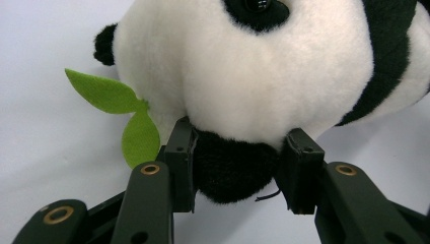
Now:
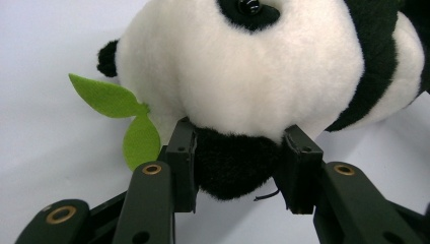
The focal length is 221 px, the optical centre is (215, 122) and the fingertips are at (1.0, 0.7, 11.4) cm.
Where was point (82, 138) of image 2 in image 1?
[80, 134]
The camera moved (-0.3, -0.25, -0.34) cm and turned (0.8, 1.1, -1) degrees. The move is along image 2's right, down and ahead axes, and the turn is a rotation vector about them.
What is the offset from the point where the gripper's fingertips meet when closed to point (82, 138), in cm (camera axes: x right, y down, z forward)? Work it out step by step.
Same point in image 1: (80, 134)
Lens distortion: small
Corrected for the turn = (80, 134) rotated by (-0.8, -1.1, 1) degrees = (74, 135)
Shift in x = 74 - 82 = -8 px, too small to triangulate
Depth by eye ≈ 13.8 cm
Right of the camera = (x - centre x) · depth / focal length = (82 - 215) · 13.8 / 221 = -8.3 cm
Down from the camera = (y - centre y) · depth / focal length = (138 - 122) · 13.8 / 221 = 1.0 cm
Offset = (right, down, depth) - fingertips = (-8.3, 1.0, 13.8) - (1.0, 0.7, 11.4) = (-9.3, 0.3, 2.4) cm
Between the fingers? no
